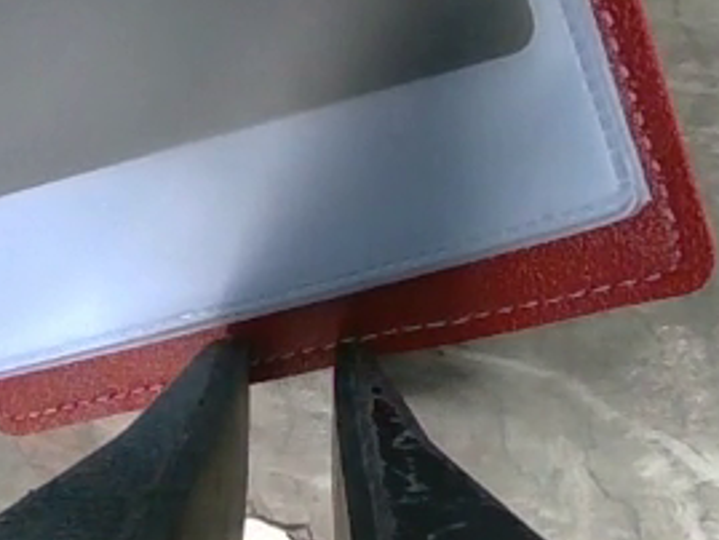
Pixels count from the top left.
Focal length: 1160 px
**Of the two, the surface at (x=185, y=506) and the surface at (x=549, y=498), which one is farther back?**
The surface at (x=549, y=498)

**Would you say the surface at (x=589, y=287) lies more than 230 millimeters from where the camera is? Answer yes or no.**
No

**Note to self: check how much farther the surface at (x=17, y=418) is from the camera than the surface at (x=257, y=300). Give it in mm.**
27 millimeters

